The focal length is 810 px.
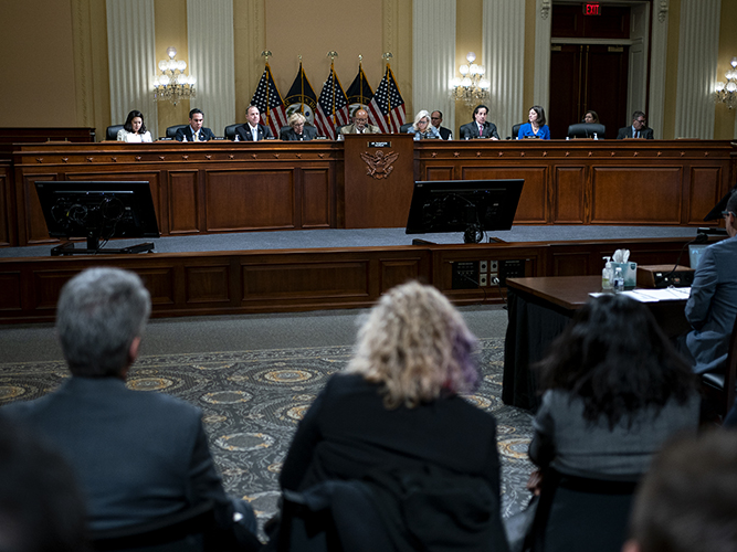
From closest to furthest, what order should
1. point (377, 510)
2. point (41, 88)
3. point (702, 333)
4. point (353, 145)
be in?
point (377, 510), point (702, 333), point (353, 145), point (41, 88)

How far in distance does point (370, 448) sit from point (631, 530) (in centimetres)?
107

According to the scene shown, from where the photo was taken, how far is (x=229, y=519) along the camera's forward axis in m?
2.04

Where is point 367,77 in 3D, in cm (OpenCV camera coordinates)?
(-2, -324, 1332)

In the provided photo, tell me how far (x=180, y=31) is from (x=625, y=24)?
25.7 feet

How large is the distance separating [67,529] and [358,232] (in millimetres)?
9100

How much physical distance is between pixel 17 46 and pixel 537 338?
1027 cm

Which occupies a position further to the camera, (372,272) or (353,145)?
(353,145)

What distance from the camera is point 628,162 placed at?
34.3 ft

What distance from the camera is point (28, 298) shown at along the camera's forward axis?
6.62 metres

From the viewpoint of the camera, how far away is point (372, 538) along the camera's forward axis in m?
1.79

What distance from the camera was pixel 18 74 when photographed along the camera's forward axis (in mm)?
11964

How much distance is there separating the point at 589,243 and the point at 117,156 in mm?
5479

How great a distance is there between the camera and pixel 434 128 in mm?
11406

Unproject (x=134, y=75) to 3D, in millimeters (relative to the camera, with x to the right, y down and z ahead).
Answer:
(-3556, -3044, 12370)

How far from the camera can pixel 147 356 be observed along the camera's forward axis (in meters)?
5.56

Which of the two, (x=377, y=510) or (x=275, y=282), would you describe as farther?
(x=275, y=282)

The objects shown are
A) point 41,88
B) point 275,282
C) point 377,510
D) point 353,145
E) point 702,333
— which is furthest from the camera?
point 41,88

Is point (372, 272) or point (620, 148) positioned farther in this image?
point (620, 148)

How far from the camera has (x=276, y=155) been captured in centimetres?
1010

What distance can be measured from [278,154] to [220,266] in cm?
356

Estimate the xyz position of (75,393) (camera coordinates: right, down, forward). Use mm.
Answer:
(-675, 271, 1877)

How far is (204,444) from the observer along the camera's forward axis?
194cm
